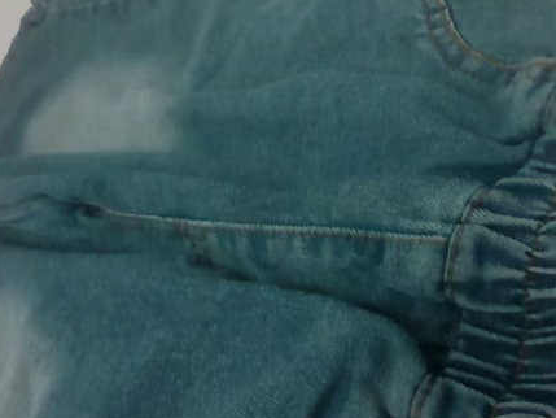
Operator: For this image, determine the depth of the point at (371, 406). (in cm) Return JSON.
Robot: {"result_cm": 23.8}
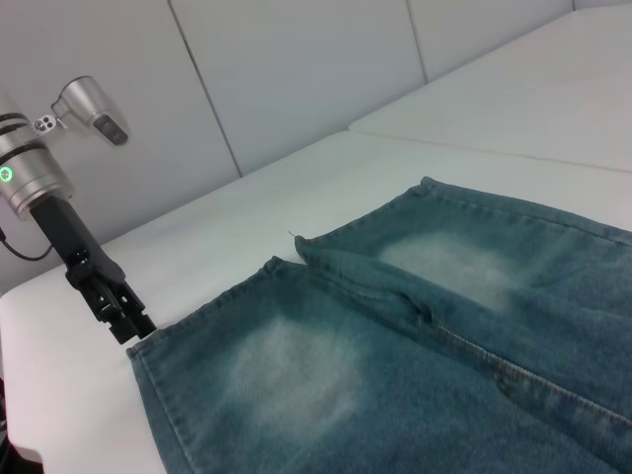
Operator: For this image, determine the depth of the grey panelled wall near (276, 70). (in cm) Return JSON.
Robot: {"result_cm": 94.7}
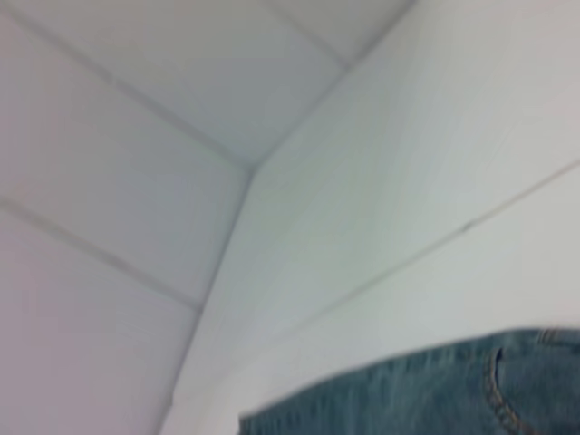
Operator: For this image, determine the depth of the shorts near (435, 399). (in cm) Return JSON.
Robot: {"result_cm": 37.9}
